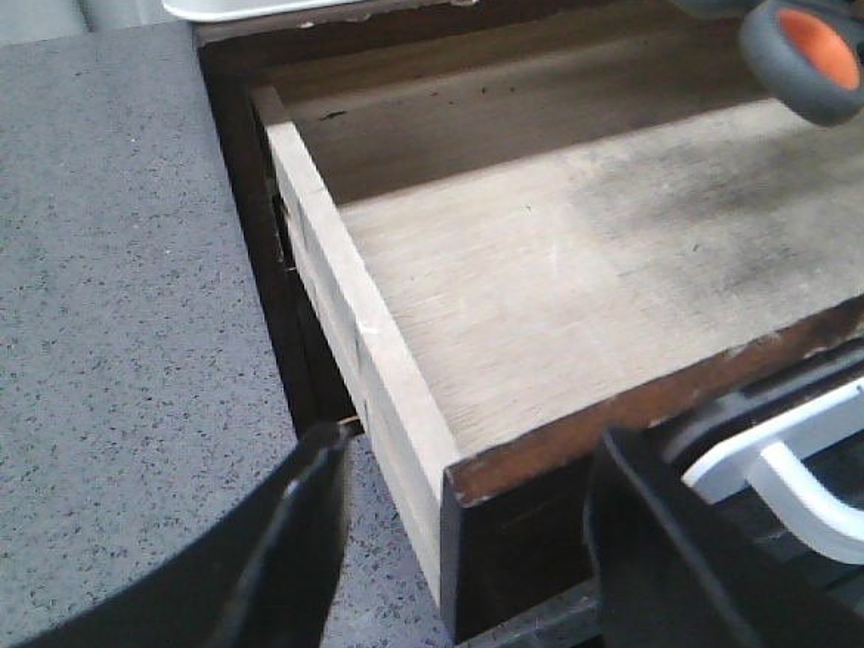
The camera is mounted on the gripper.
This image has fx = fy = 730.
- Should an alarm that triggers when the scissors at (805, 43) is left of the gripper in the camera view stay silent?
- Yes
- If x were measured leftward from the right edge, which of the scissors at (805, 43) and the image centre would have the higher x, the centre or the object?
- The centre
